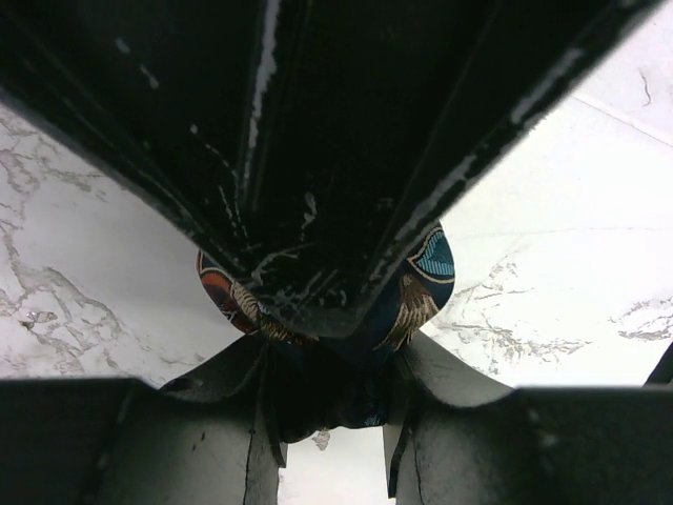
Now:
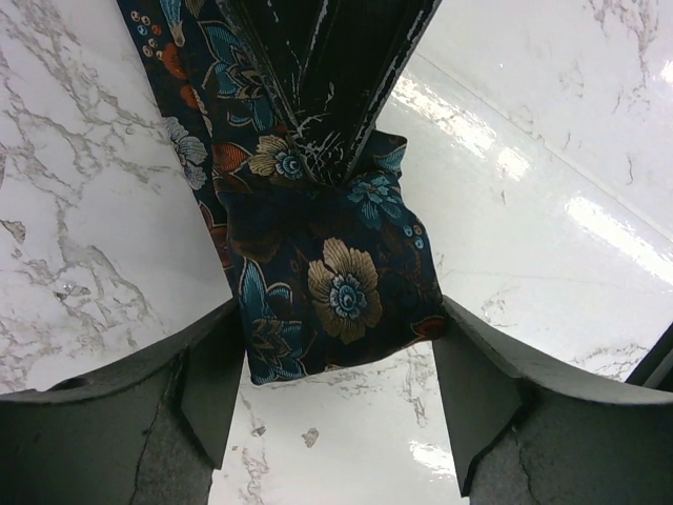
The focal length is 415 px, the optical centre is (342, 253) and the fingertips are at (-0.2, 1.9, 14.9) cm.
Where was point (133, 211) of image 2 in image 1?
[82, 224]
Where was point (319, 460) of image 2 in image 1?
[329, 460]
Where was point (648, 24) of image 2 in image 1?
out of view
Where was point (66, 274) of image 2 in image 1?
[28, 301]
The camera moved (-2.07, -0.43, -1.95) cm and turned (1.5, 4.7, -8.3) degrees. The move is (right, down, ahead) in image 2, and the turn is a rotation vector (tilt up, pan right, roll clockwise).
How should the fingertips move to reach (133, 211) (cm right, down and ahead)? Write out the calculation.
Match in image 1: (82, 224)
Lens distortion: small
With the camera's turn undone = (82, 224) rotated by (-1.5, -4.7, 8.3) degrees = (40, 192)
Parallax in x = 40 − 133 = -93 px
Pixels from centre = 40 − 342 = -302 px
Depth = (focal length × move right − pixels from centre × move ahead) / parallax = (415 × (-2.07) − (-302) × (-1.95)) / (-93) = (-859.05 − 588.9) / (-93) = -1447.95 / (-93) = 15.6 cm
Right of the camera = (x − centre x) × depth / focal length = (133 − 342) × 15.6 / 415 = -7.9 cm
Down from the camera = (y − centre y) × depth / focal length = (211 − 253) × 15.6 / 415 = -1.6 cm
Offset = (right, down, depth) − fingertips = (-7.9, -1.6, 15.6) − (-0.2, 1.9, 14.9) = (-7.7, -3.5, 0.7) cm
Between the fingers? no
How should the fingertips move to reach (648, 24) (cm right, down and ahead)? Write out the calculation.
Match in image 1: out of view, so can't triangulate
Depth by eye ≈ 16.4 cm
Right of the camera ≈ 12.3 cm
Down from the camera ≈ -9.2 cm
Offset = (right, down, depth) − fingertips = (12.3, -9.2, 16.4) − (-0.2, 1.9, 14.9) = (12.5, -11.1, 1.5) cm
Between the fingers? no
